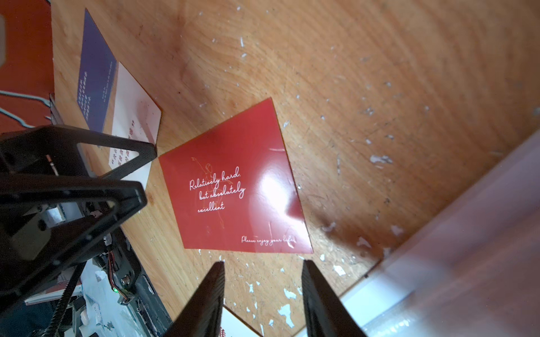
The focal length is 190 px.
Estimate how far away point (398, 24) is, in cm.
7.9
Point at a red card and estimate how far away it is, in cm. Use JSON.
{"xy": [227, 173], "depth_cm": 14.7}
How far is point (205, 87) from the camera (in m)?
0.146
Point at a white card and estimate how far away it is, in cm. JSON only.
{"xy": [137, 114], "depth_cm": 20.8}
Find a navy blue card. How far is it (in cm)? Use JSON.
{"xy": [98, 61], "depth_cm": 24.3}
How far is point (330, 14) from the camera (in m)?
0.092
